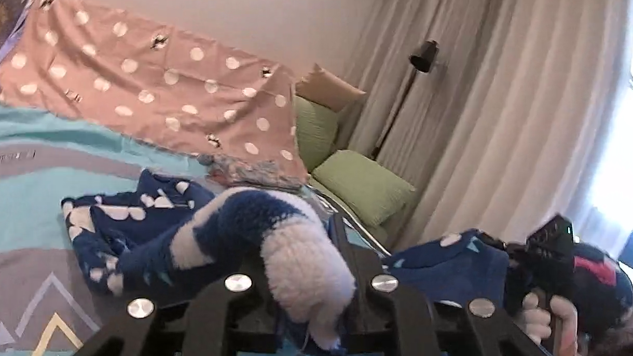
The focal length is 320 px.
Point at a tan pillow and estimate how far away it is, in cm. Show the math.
Position in the image: (320, 86)
Opposite edges: (321, 105), (337, 77)
Size in pixels = sqrt((337 - 321)**2 + (105 - 77)**2) = 32 px
Physical size ~ 19.9 cm
Distance = focal length * physical size / size in pixels = 320 * 19.9 / 32 = 199.0 cm
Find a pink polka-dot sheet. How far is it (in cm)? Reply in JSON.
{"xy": [167, 86], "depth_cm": 130.2}
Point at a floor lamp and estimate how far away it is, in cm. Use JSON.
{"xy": [424, 56], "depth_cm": 147.7}
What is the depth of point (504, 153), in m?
1.296
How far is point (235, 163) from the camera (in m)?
0.804
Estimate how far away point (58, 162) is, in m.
0.514
